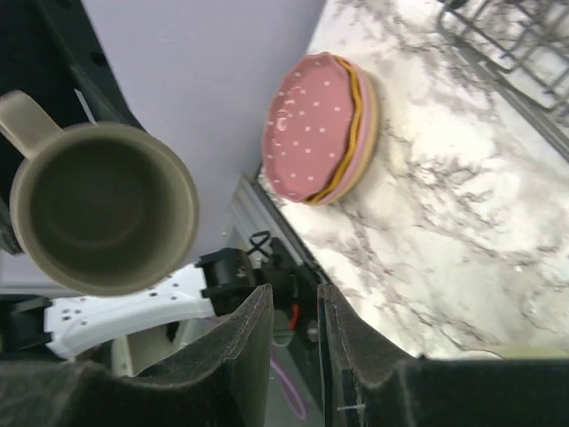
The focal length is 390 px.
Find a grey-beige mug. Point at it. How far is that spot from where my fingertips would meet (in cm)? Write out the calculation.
Where the fingertips would meet: pixel (297, 293), depth ~ 14.9 cm
Grey-beige mug: pixel (105, 209), depth ~ 17.7 cm
Forward = object depth - fingertip depth = 17.7 - 14.9 = 2.8 cm
Right of the fingertips ~ -8.9 cm
Down from the fingertips ~ -3.5 cm
Straight-line distance = sqrt(forward**2 + right**2 + down**2) = sqrt(2.8**2 + (-8.9)**2 + (-3.5)**2) = 10.0 cm
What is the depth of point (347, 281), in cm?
52.4
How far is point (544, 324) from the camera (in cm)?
32.3
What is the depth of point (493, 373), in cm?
3.3
